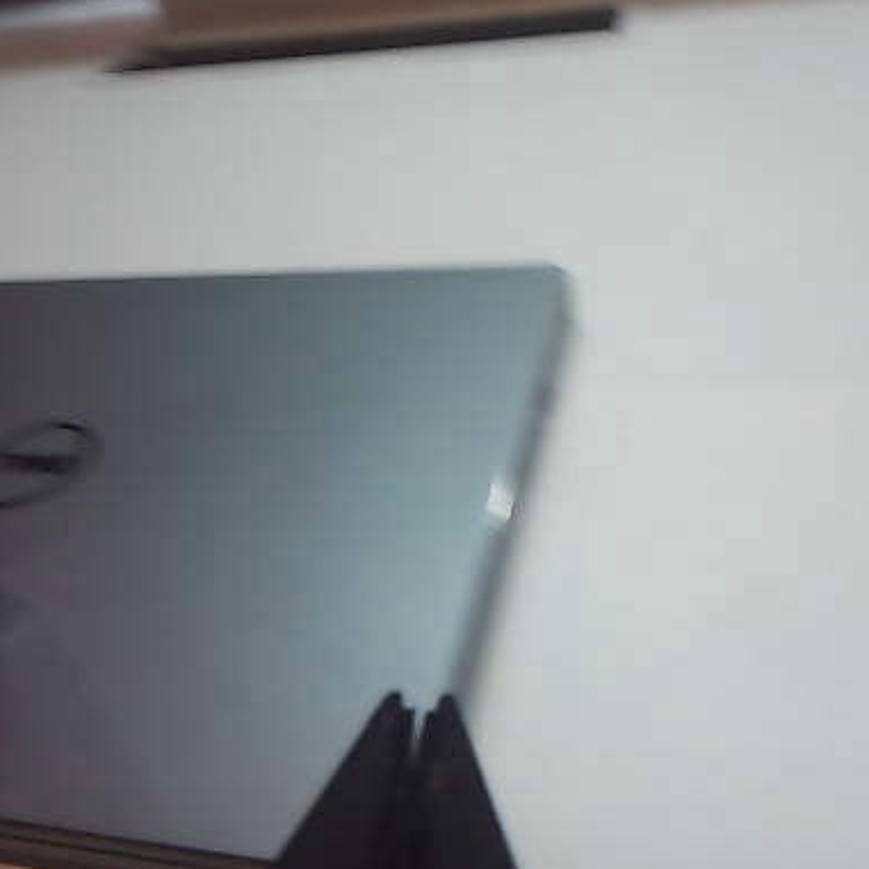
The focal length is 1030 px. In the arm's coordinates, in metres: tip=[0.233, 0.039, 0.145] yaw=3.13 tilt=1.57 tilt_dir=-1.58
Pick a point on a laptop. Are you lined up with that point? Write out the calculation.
Laptop: at (231, 518)
Going straight down, the gripper lands: below the image
Error right in the image ≈ -0.096 m
Error up in the image ≈ 0.166 m
Image right, in the arm's axes = (cos(yaw), sin(yaw)) = (cos(3.13), sin(3.13)) = (-1.000, 0.012)
Image up, in the arm's axes = (-sin(yaw), cos(yaw)) = (-0.012, -1.000)
Move = error right × image right + error up × image up = -0.096 × (-1.000, 0.012) + 0.166 × (-0.012, -1.000) = (0.094, -0.167) m
New position = tip + move = (0.233, 0.039) + (0.094, -0.167) = (0.327, -0.128) m
Length of the move = √(0.094² + (-0.167)²) = 0.192 m
Lined up (within 0.02 m)? 0.192 ≥ 0.02, so no
